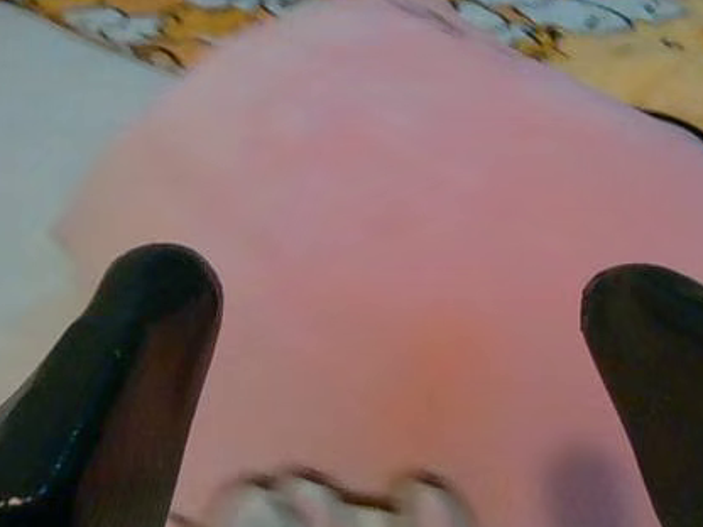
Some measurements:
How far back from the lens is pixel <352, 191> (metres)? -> Maybe 0.215 metres.
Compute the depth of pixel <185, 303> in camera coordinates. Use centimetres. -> Around 9.0 centimetres.
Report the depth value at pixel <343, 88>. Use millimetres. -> Pixel <343, 88> sits about 256 millimetres away.
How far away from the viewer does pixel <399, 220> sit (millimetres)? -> It's roughly 201 millimetres from the lens.
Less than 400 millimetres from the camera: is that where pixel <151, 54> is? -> Nope
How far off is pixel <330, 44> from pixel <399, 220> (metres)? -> 0.117 metres or so.
